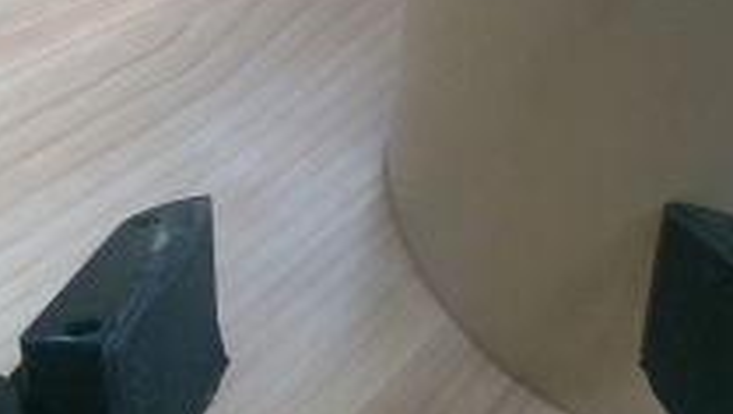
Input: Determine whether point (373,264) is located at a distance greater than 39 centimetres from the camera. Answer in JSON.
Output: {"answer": false}
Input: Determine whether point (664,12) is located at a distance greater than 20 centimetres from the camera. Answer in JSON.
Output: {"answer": false}
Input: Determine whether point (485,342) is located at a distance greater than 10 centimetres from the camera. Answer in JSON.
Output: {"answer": true}
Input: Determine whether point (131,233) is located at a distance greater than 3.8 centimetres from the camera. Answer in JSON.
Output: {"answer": true}
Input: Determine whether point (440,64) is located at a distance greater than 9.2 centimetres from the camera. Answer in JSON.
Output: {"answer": true}
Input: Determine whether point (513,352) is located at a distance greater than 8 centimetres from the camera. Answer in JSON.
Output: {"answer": true}
